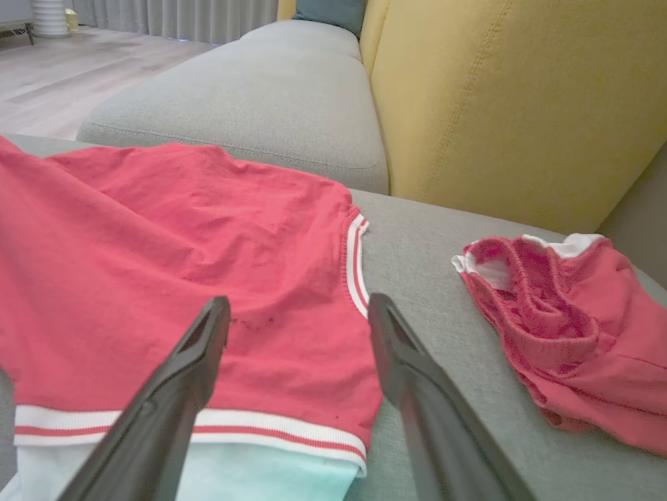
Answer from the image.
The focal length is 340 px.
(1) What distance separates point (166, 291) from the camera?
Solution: 203 mm
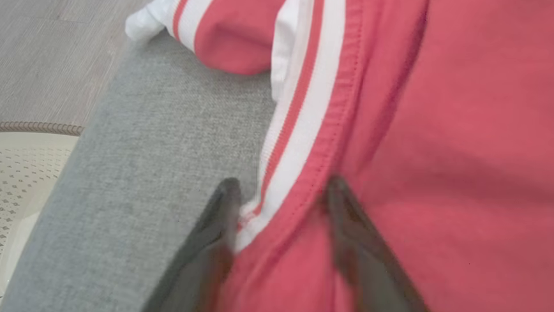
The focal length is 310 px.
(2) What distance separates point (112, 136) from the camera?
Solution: 125 mm
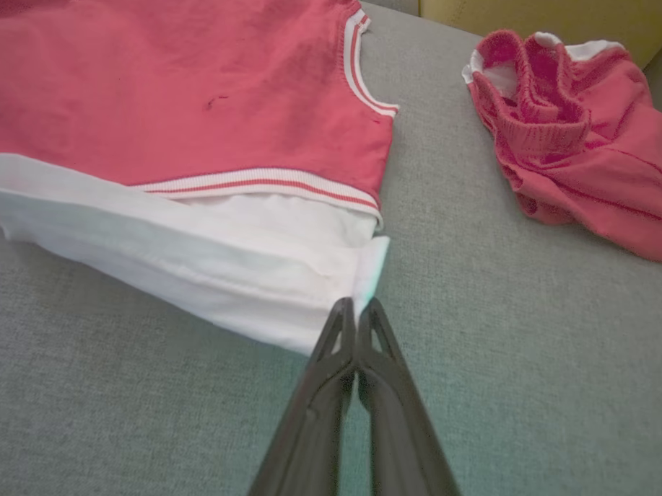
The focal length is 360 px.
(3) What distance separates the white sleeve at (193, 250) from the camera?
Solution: 126 mm
